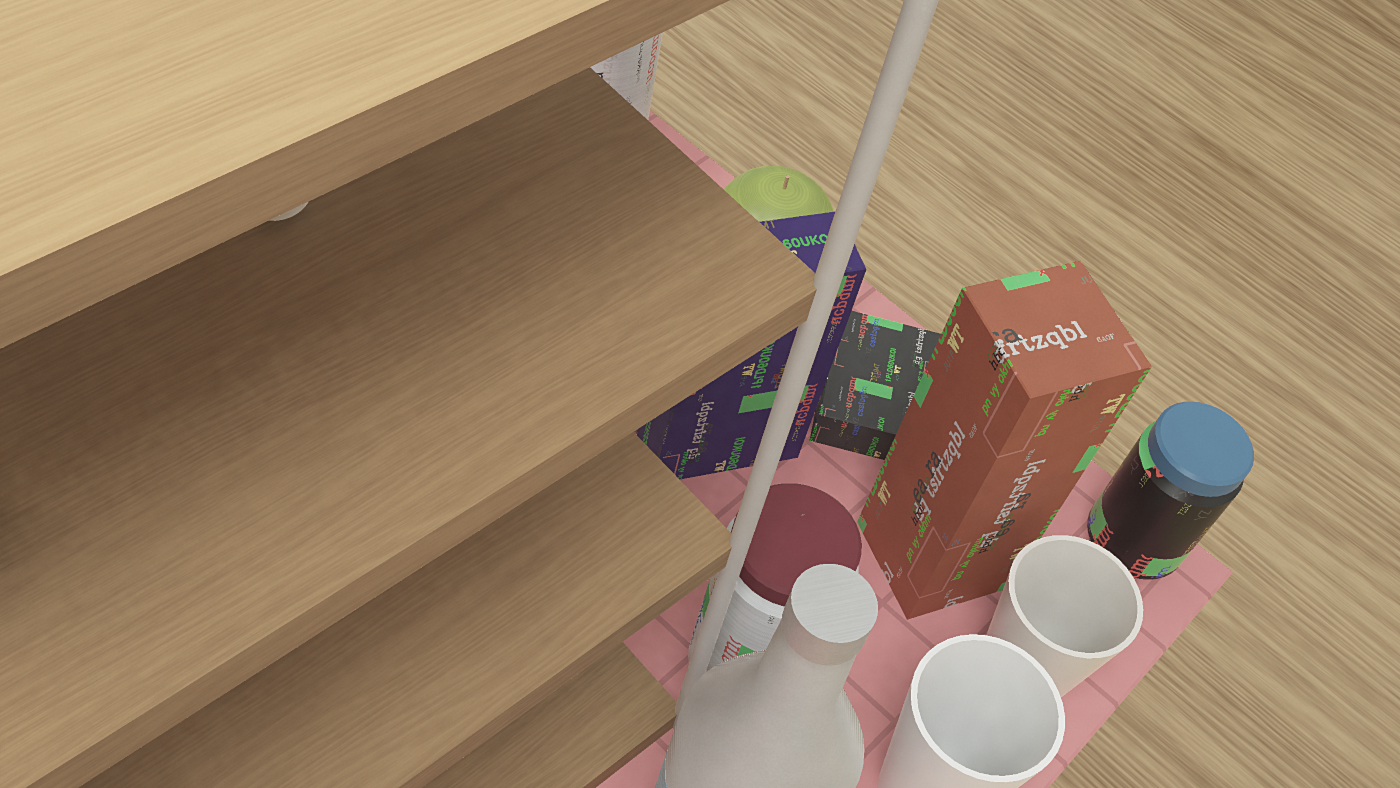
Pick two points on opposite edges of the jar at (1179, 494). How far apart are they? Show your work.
Real span ~ 6.0 cm
Endpoints: (1129, 453), (1214, 522)
Span in the image = sqrt((1214 - 1129)**2 + (522 - 453)**2) = 109 px
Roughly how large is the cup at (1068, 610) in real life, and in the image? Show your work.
Real span ~ 7.1 cm
Endpoints: (1012, 564), (1118, 652)
Span in the image = sqrt((1118 - 1012)**2 + (652 - 564)**2) = 138 px
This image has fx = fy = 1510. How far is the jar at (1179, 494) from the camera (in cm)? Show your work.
Depth = focal length * real span / span in the image = 1510 * 6.0 / 109 = 83.1 cm
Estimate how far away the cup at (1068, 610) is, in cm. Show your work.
Depth = focal length * real span / span in the image = 1510 * 7.1 / 138 = 77.7 cm
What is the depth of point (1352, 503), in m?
1.885
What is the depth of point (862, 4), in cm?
232.0
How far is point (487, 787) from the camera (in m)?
0.745
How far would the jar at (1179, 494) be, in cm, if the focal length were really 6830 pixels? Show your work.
Depth = focal length * real span / span in the image = 6830 * 6.0 / 109 = 376.0 cm
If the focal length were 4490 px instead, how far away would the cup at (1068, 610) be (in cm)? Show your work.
Depth = focal length * real span / span in the image = 4490 * 7.1 / 138 = 231.0 cm
